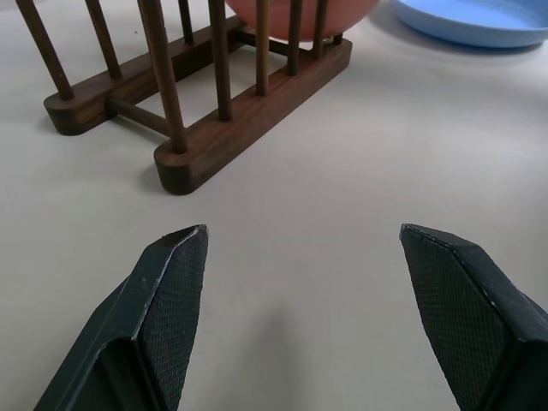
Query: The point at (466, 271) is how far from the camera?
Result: Roughly 7.0 cm
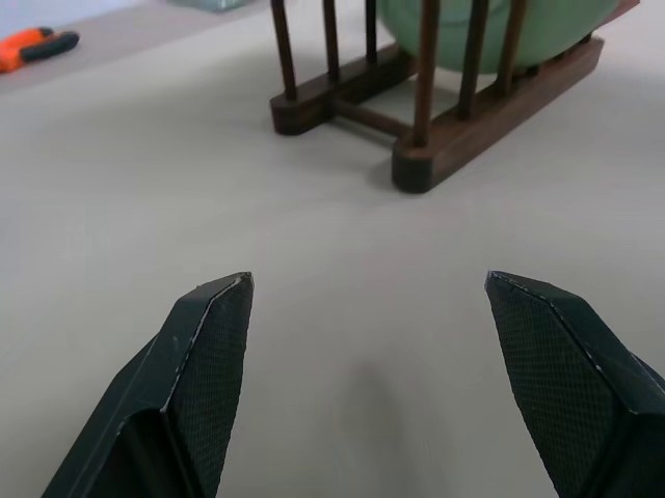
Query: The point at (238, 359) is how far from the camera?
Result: Roughly 9.0 cm
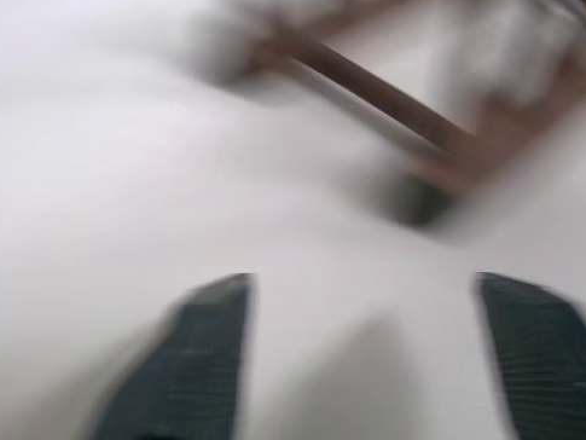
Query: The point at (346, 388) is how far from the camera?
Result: Roughly 11.3 cm
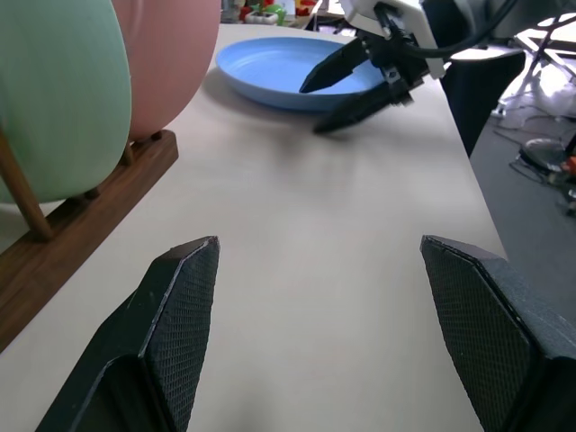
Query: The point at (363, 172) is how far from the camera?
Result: Roughly 28.9 cm
